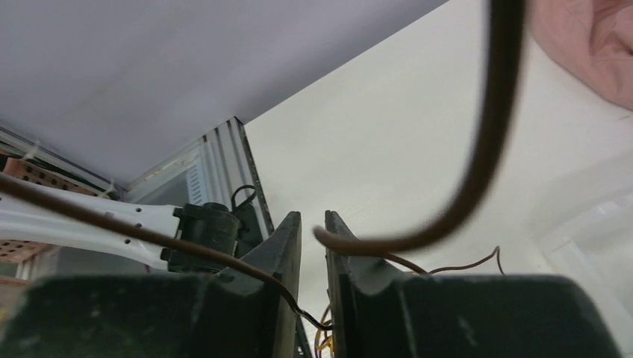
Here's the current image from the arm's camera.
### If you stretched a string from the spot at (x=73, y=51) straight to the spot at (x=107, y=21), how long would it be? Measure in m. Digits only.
0.070

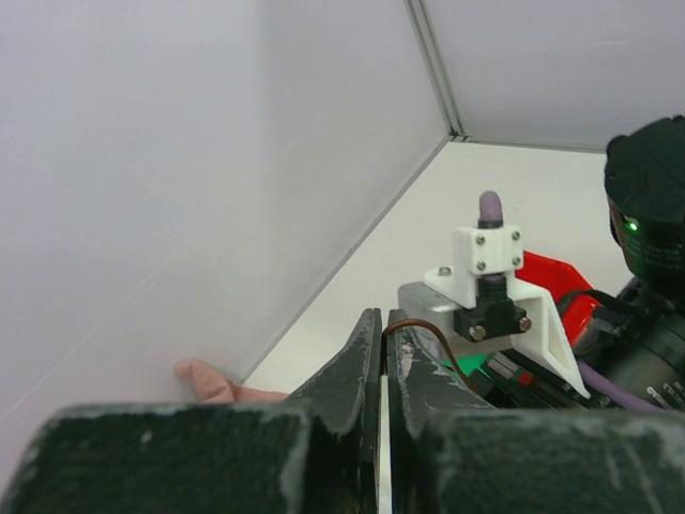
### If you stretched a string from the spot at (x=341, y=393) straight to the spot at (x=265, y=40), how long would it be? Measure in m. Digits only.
0.748

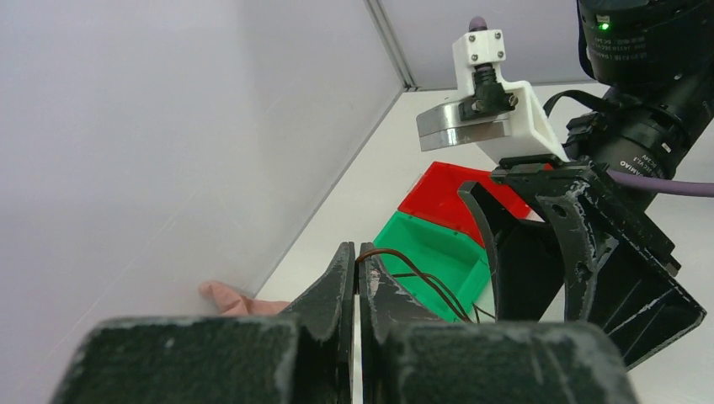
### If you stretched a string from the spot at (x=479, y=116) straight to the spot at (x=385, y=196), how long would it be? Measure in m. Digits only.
0.605

